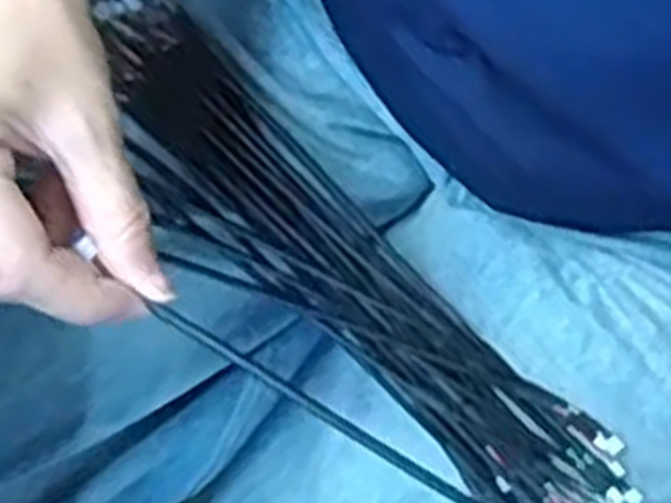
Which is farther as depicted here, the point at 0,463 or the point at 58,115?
the point at 0,463

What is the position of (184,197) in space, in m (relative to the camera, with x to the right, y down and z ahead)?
(-0.059, -0.021, 0.481)

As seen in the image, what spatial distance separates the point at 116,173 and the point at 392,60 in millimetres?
157

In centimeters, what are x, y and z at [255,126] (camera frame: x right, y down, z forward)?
(-3.2, -5.0, 49.7)

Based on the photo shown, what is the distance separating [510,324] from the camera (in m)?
0.509

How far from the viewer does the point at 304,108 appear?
19.91 inches

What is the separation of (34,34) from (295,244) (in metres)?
0.189

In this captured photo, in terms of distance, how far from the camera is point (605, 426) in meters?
0.495

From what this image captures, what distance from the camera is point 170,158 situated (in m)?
0.481

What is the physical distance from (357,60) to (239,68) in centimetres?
4.8

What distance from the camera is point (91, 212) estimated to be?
33.3 centimetres

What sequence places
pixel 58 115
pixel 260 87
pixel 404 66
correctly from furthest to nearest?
pixel 260 87 > pixel 404 66 > pixel 58 115

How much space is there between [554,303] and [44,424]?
207mm

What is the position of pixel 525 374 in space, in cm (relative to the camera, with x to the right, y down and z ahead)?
(7.5, 4.9, 50.1)

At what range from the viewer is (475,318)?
0.513 meters

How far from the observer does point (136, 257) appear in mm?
337

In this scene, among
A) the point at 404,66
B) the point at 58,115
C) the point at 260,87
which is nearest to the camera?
the point at 58,115

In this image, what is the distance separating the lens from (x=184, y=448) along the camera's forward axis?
0.518 meters

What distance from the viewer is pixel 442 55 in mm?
420

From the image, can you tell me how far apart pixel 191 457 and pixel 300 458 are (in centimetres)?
5.2

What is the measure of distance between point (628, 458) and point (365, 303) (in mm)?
121

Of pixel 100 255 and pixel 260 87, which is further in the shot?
pixel 260 87

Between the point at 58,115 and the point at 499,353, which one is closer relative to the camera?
the point at 58,115
